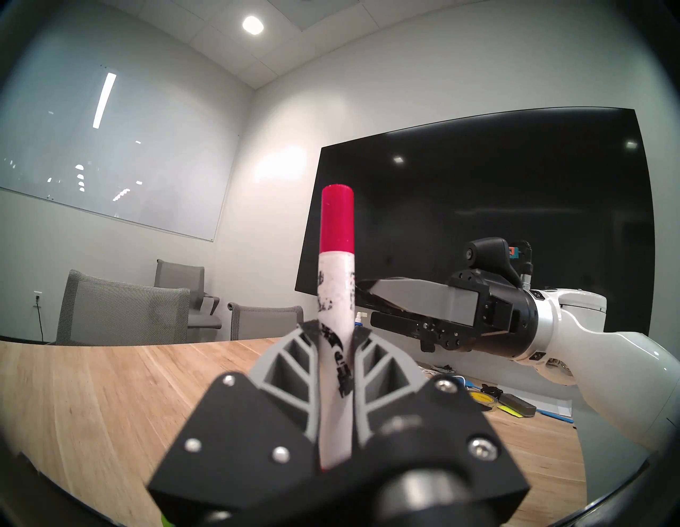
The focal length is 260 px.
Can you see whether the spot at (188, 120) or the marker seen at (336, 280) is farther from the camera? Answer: The spot at (188, 120) lies farther out.
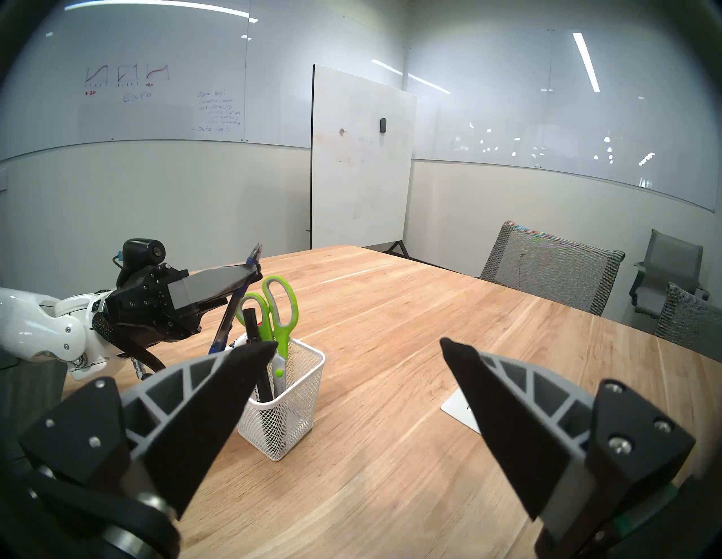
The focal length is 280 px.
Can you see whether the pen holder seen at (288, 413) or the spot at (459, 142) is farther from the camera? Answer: The spot at (459, 142) lies farther out.
